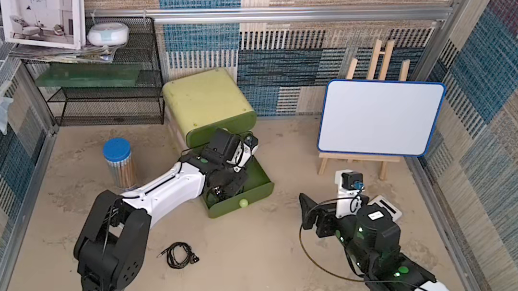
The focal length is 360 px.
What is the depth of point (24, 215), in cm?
107.1
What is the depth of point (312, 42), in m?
1.063
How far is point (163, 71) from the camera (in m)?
1.119
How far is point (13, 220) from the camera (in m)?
1.043
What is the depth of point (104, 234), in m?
0.572
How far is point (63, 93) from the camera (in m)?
1.152
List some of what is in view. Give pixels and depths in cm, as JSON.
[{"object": "white oval device", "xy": [103, 33], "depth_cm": 88.2}, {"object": "Inedia magazine", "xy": [38, 14], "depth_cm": 82.3}, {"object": "blue framed whiteboard", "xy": [358, 116], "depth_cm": 98.0}, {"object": "black wire shelf rack", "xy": [119, 91], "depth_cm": 117.1}]
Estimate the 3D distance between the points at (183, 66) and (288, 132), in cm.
40.0
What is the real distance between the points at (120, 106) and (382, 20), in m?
0.832
